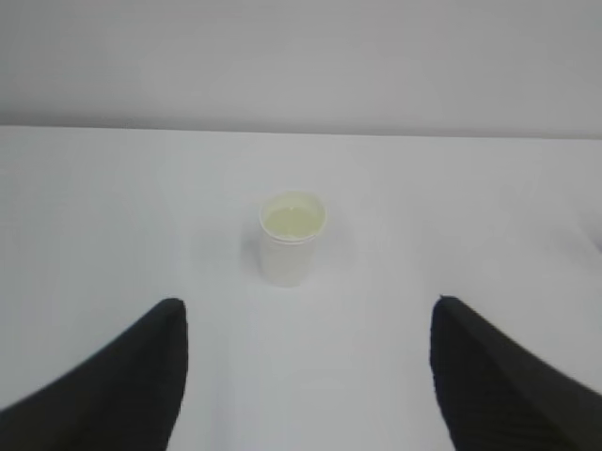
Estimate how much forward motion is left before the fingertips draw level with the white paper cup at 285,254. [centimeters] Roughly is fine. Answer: roughly 31 cm
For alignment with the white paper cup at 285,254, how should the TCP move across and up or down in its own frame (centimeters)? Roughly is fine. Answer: left 2 cm, down 13 cm
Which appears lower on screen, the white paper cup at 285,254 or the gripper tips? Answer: the gripper tips
